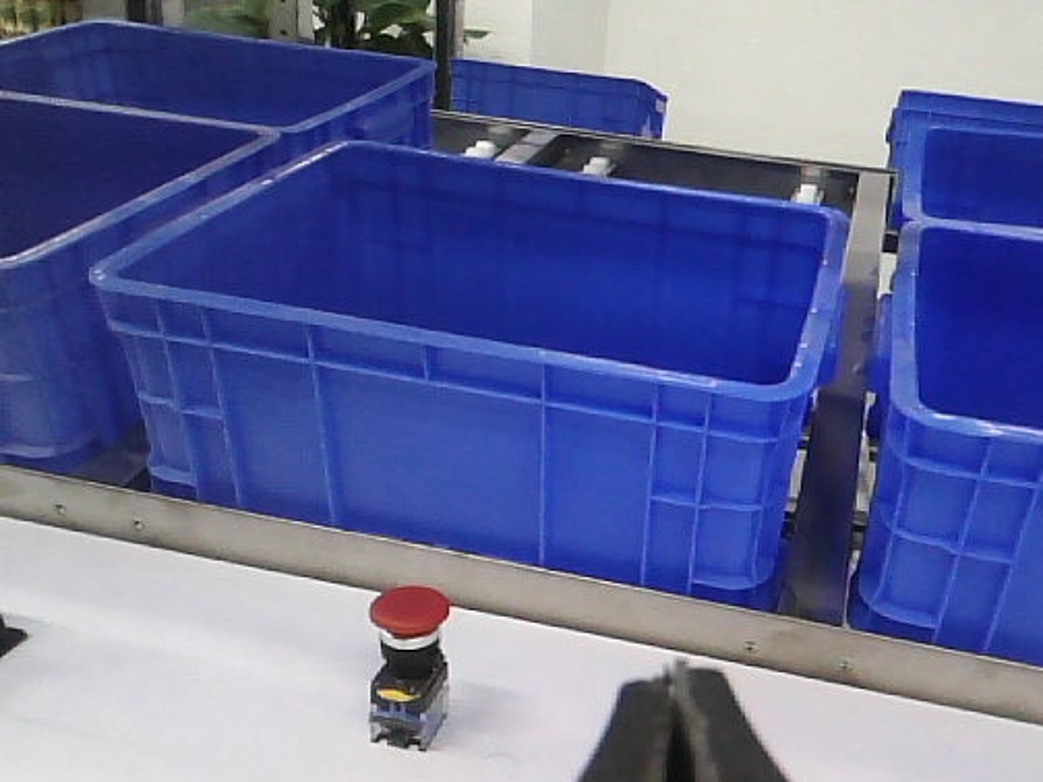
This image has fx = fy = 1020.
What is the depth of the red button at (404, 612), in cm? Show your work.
Physical size ~ 3.6 cm
Opposite edges: (371, 612), (448, 612)
Size in pixels = 448 - 371 = 77 px
Depth = focal length * physical size / size in pixels = 1020 * 3.6 / 77 = 47.7 cm
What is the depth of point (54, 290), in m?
0.633
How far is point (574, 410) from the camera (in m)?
0.560
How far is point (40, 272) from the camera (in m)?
0.619
